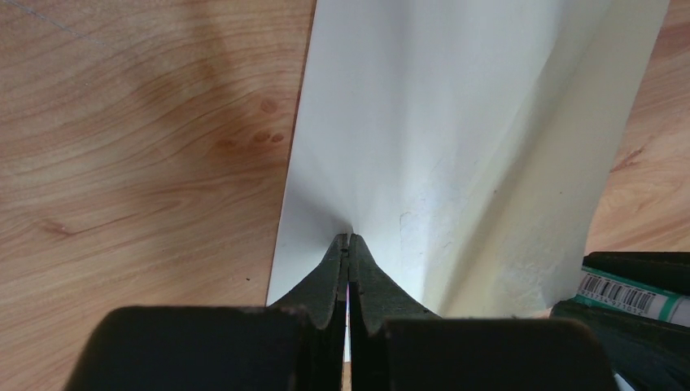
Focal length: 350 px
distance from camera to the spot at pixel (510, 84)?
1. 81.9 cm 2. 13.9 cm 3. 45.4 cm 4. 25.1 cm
2
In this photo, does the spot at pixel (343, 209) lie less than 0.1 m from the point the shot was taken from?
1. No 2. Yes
1
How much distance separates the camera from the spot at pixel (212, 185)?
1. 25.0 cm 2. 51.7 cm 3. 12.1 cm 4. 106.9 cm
3
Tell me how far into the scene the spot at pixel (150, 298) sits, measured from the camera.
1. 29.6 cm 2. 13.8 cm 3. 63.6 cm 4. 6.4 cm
2
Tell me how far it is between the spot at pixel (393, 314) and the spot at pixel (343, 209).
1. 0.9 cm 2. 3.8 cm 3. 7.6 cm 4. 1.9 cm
3
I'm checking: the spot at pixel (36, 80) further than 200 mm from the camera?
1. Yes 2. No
2
